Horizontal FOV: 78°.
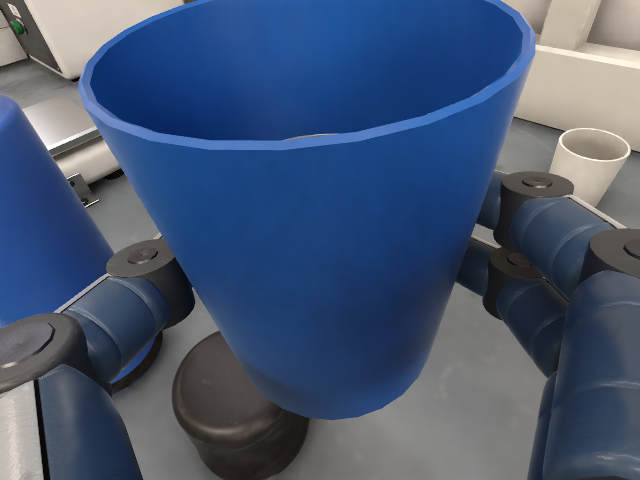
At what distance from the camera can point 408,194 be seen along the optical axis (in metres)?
0.058

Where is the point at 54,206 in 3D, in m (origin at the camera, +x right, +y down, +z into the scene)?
(-0.135, -0.017, 0.202)

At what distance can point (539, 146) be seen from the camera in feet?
1.520

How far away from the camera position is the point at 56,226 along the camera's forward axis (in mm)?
204

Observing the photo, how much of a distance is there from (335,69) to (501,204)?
63 mm

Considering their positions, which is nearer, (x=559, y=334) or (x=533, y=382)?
(x=559, y=334)

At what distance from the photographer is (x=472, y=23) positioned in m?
0.089

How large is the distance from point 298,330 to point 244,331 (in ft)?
0.049

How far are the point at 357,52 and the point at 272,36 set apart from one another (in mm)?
25

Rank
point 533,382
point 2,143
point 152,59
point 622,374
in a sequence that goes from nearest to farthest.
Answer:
point 622,374 < point 152,59 < point 2,143 < point 533,382

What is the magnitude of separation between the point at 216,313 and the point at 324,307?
31 millimetres

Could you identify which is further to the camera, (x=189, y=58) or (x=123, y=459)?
(x=189, y=58)

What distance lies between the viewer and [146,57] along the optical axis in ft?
0.304

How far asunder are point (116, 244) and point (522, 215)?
39.9 cm

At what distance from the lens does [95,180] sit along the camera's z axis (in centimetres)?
46.7

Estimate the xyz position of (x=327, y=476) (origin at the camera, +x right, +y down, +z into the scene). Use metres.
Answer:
(0.004, 0.142, 0.238)

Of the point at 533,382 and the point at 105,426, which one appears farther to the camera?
the point at 533,382

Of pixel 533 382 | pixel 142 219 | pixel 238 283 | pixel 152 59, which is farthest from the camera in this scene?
pixel 142 219

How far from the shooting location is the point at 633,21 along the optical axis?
0.416 meters

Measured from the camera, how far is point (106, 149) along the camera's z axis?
1.499ft

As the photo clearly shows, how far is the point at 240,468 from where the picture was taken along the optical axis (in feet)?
0.728

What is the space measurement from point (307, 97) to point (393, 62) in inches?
1.14

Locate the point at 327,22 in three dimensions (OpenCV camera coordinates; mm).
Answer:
(2, -61, 112)
